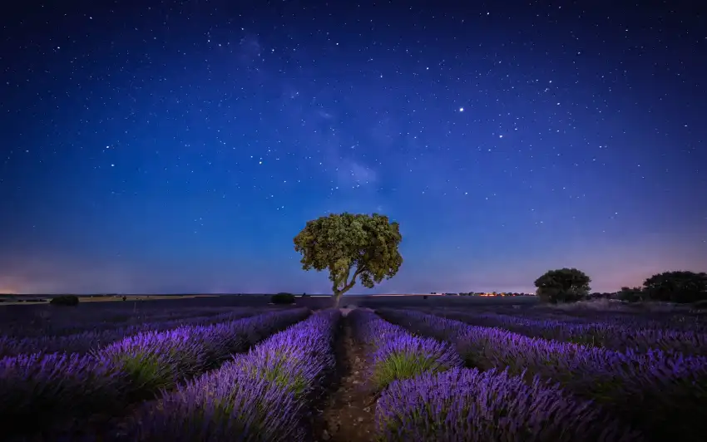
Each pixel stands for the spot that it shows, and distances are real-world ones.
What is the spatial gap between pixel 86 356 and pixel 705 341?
26.9 ft

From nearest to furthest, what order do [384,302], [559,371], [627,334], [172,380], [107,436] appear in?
1. [107,436]
2. [559,371]
3. [172,380]
4. [627,334]
5. [384,302]

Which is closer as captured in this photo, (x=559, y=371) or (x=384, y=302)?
(x=559, y=371)

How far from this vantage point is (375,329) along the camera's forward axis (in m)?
8.82

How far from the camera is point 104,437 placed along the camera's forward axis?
1410 millimetres

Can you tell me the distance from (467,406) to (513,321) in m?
9.56

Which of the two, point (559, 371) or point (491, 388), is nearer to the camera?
point (491, 388)

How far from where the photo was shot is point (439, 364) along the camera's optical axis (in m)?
4.17

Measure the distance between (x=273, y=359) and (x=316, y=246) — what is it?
21.6 m

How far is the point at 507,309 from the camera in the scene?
20422mm

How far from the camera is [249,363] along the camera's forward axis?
3.69 metres

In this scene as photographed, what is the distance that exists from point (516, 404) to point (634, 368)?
153cm

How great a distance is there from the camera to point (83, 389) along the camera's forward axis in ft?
9.52

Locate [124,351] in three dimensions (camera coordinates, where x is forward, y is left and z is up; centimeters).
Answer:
(432, 318, -182)

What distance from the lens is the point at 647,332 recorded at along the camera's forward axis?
5.39 meters

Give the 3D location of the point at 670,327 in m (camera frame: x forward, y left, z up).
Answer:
(7.33, -7.47, -2.52)

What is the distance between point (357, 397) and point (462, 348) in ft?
7.10

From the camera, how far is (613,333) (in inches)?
238

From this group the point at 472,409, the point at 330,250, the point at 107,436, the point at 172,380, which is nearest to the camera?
the point at 107,436

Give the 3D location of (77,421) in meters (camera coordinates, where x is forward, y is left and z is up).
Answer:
(2.47, 2.19, -1.60)

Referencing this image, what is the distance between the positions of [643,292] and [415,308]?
18.6 m

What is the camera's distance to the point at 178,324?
8945 millimetres

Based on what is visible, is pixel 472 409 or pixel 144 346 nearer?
pixel 472 409
